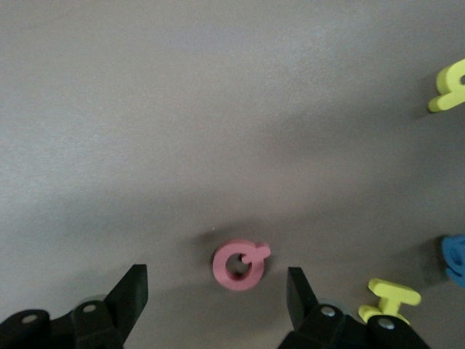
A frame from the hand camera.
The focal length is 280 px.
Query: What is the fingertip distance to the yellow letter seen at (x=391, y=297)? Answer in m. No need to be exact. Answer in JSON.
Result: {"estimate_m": 0.11}
